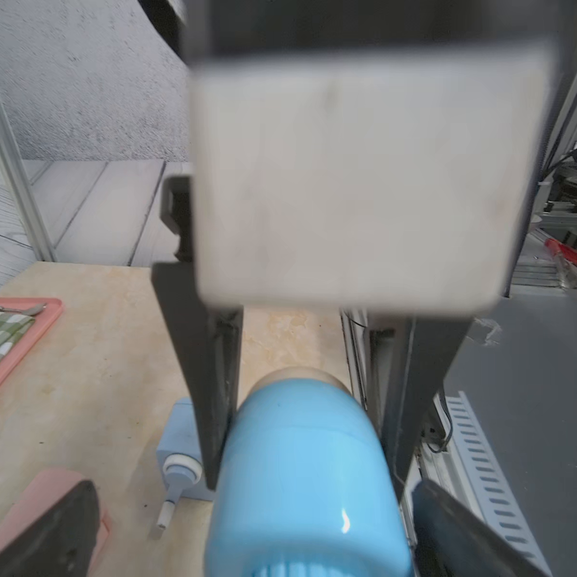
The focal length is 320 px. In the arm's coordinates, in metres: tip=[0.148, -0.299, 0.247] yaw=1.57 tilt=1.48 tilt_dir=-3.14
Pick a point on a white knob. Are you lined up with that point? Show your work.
White knob: at (168, 514)
Spot straight below the gripper: (247, 488)
Gap right in the image ≈ -0.078 m
Gap up in the image ≈ 0.103 m, after correcting for the viewing angle (in raw pixels, the point is below the landing spot)
Image right, in the arm's axes = (cos(yaw), sin(yaw)) = (cos(1.57), sin(1.57)) = (0.001, 1.000)
Image up, in the arm's axes = (-sin(yaw), cos(yaw)) = (-1.000, 0.001)
Move = gap right * image right + gap up * image up = -0.078 * (0.001, 1.000) + 0.103 * (-1.000, 0.001) = (-0.103, -0.078) m
Target = tip + move = (0.148, -0.299) + (-0.103, -0.078) = (0.045, -0.377) m
Distance to move = sqrt((-0.103)^2 + (-0.078)^2) = 0.129 m
Lined up (within 0.02 m)? 0.129 >= 0.02, so no
